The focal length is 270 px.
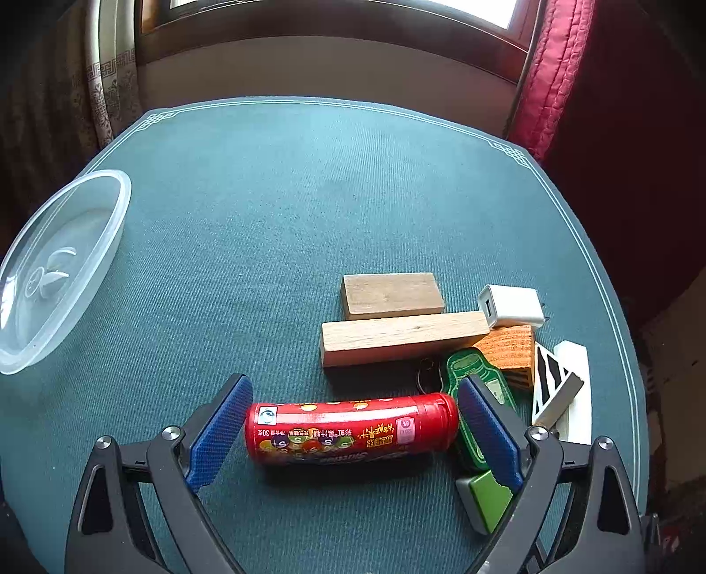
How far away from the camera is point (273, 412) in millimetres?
105

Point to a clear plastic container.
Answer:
[57, 269]

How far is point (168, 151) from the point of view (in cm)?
24.6

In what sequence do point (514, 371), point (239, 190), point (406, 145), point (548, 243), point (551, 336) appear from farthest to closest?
point (406, 145)
point (548, 243)
point (239, 190)
point (551, 336)
point (514, 371)

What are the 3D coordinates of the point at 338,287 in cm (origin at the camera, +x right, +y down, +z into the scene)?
(-0.9, -0.7, 17.1)

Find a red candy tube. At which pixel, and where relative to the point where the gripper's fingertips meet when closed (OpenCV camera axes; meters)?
(348,430), offset (-0.001, 0.019, -0.029)

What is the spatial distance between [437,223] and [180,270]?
207mm

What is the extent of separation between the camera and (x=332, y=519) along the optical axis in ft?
0.330

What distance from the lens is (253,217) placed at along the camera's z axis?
195mm

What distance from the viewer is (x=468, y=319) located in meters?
0.135

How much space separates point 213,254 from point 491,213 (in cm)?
25.9

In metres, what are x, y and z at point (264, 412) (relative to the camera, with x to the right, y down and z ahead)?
(-0.037, 0.049, 0.104)

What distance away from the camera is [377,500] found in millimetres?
108

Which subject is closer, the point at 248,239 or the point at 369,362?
the point at 369,362

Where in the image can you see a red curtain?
(551, 66)

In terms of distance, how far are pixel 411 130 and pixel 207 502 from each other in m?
0.444

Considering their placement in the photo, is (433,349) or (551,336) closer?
(433,349)

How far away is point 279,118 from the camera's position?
0.998 ft

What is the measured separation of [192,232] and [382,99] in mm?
589

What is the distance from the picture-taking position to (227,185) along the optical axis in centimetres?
21.5
